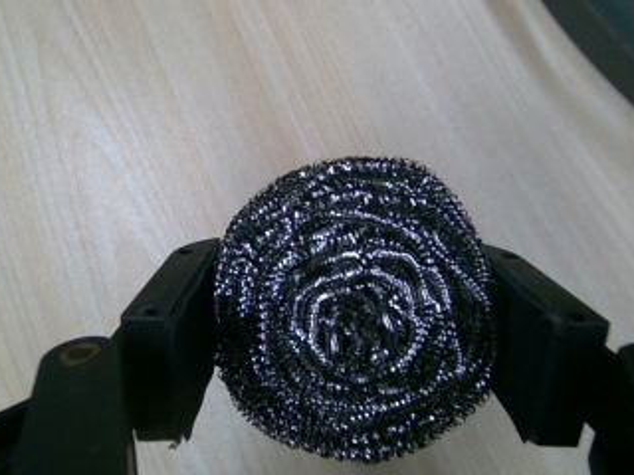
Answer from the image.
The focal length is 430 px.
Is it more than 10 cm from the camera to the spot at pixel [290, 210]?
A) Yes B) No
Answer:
B)
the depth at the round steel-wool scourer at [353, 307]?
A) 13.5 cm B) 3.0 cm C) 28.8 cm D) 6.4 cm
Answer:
D)
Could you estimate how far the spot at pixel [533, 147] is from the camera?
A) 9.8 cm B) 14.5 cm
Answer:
B)
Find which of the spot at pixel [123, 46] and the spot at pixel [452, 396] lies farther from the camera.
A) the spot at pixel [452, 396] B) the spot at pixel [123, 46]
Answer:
B)
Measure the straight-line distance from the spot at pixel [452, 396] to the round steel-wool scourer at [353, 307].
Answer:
2.1 cm.
